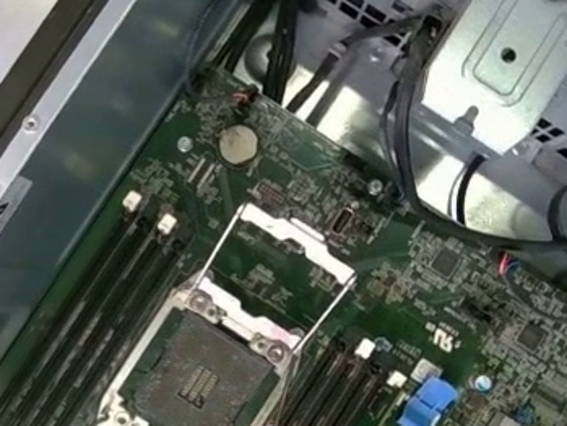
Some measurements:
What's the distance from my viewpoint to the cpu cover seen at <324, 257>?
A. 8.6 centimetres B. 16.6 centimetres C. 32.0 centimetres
C
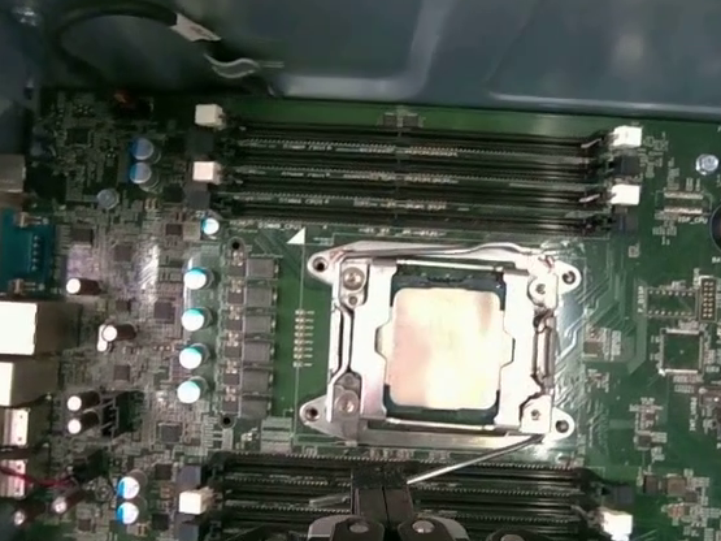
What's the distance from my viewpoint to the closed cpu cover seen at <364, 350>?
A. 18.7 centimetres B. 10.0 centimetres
A
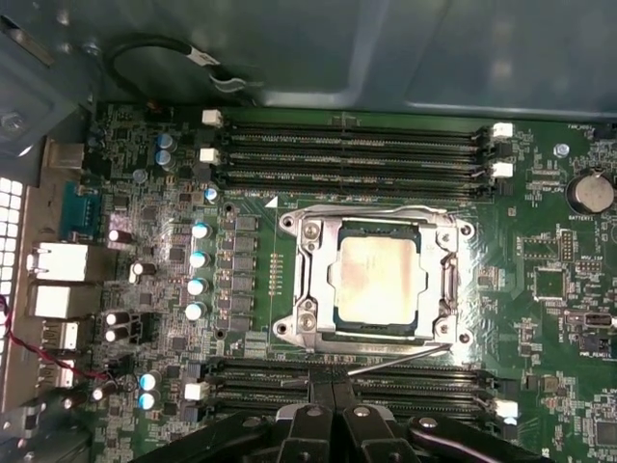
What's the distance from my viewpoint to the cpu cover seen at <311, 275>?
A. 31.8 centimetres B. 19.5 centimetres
B
